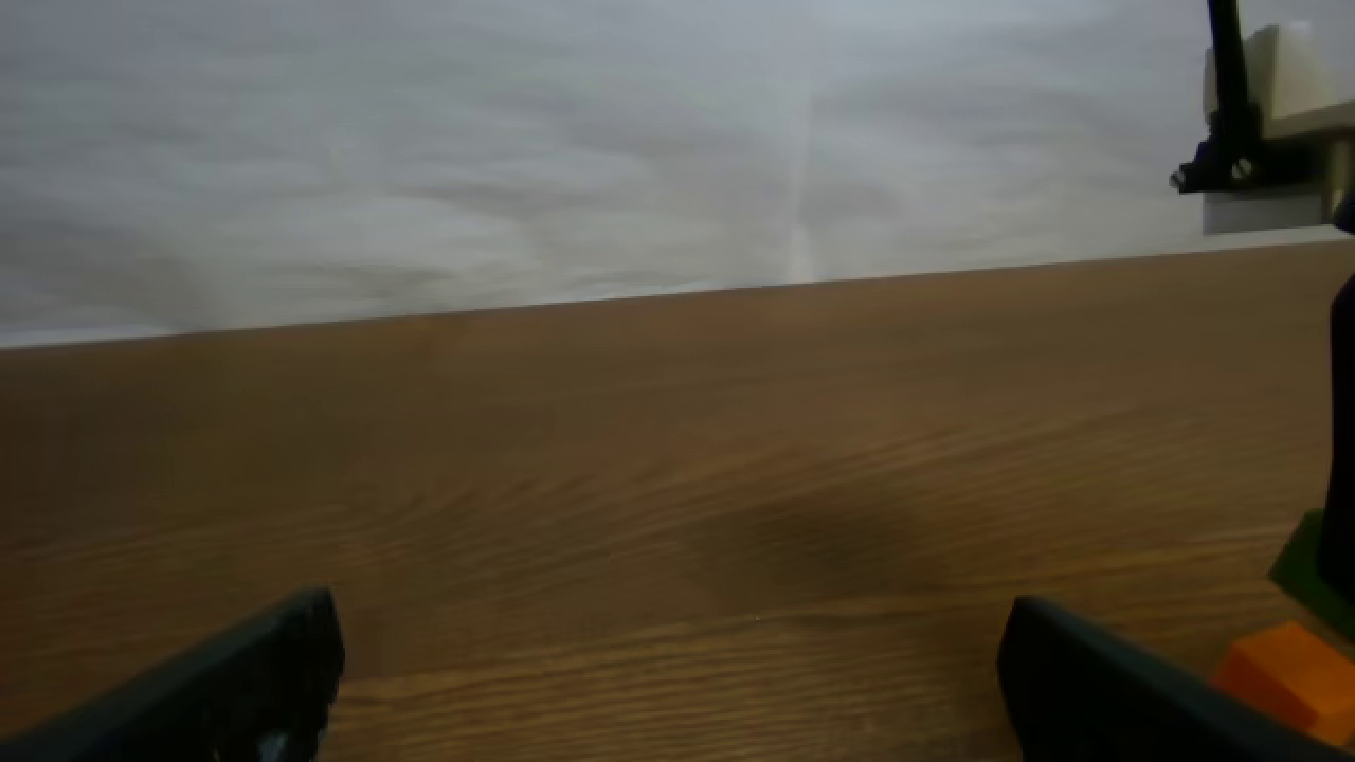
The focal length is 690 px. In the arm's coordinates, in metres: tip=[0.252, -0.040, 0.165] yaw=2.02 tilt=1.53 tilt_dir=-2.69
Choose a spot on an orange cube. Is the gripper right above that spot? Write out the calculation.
Orange cube: pixel (1286, 674)
Going straight down, the gripper lands: below the image
Gap right in the image ≈ 0.195 m
Gap up in the image ≈ 0.082 m
Image right, in the arm's axes = (cos(yaw), sin(yaw)) = (cos(2.02), sin(2.02)) = (-0.434, 0.901)
Image up, in the arm's axes = (-sin(yaw), cos(yaw)) = (-0.901, -0.434)
Move = gap right * image right + gap up * image up = 0.195 * (-0.434, 0.901) + 0.082 * (-0.901, -0.434) = (-0.159, 0.140) m
Target = tip + move = (0.252, -0.040) + (-0.159, 0.140) = (0.093, 0.100) m
Distance to move = sqrt((-0.159)^2 + 0.140^2) = 0.212 m
Lined up (within 0.02 m)? 0.212 >= 0.02, so no
